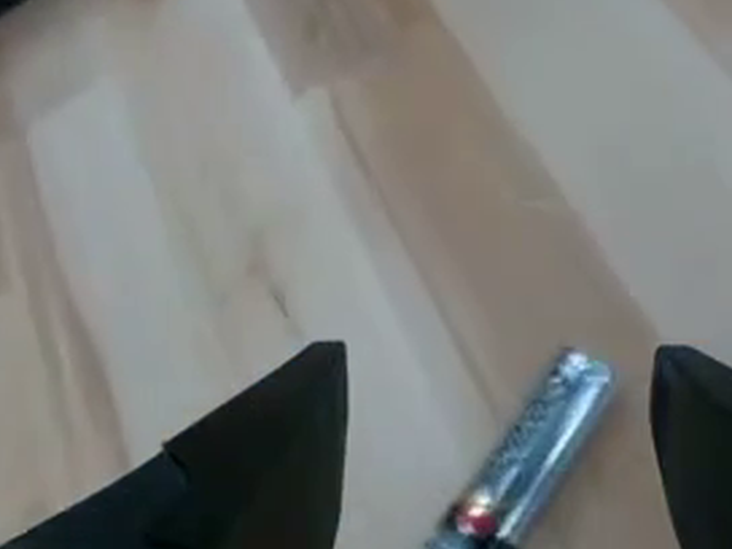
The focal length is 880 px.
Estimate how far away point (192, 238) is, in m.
0.214
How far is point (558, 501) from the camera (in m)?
0.158
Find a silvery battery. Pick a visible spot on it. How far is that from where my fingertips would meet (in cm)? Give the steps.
Where the fingertips would meet: pixel (503, 383), depth ≈ 11.0 cm
Silvery battery: pixel (518, 477), depth ≈ 15.5 cm
Forward = object depth - fingertip depth = 15.5 - 11.0 = 4.5 cm
Right of the fingertips ≈ 0.7 cm
Down from the fingertips ≈ 2.5 cm
Distance = sqrt(forward^2 + right^2 + down^2) = sqrt(4.5^2 + 0.7^2 + 2.5^2) = 5.2 cm
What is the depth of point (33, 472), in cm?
19.5
